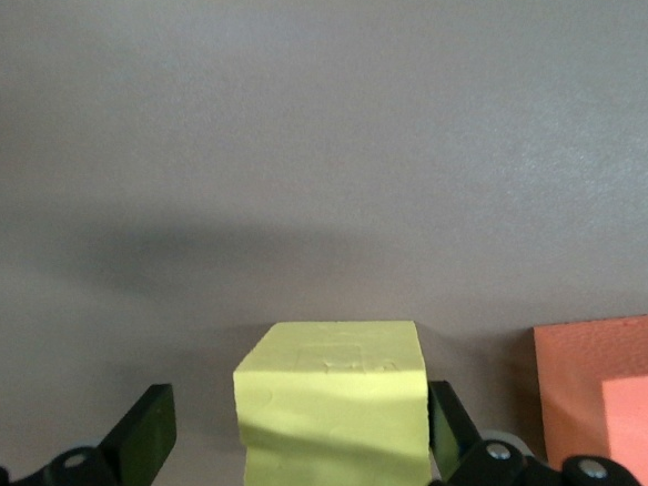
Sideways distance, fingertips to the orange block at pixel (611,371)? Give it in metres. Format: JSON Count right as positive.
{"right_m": 0.100}
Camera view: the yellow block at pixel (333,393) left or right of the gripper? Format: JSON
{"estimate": "right"}
